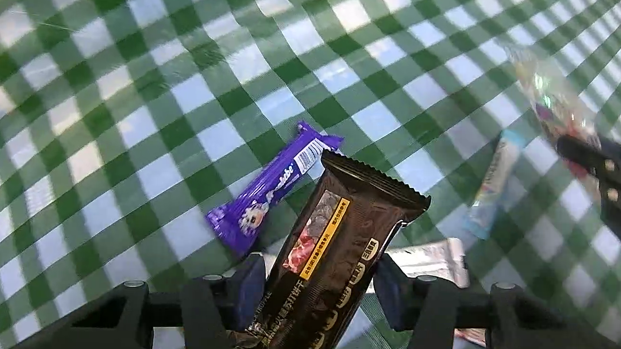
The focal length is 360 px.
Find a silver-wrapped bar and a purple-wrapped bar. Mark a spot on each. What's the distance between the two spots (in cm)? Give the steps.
Silver-wrapped bar: at (432, 262), depth ≈ 25.2 cm
Purple-wrapped bar: at (273, 190), depth ≈ 25.4 cm
Offset in the image plane ≈ 12.9 cm
Depth offset = 25.4 − 25.2 = 0.2 cm
Straight-line distance = √(offset in the image plane² + depth offset²) = √(12.9² + 0.2²) = 12.9 cm
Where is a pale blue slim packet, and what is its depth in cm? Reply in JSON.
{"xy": [495, 186], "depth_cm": 28.3}
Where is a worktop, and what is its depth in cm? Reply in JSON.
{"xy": [138, 45], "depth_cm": 30.1}
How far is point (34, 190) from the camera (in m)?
0.265
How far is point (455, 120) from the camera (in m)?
0.309
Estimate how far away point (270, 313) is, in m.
0.144
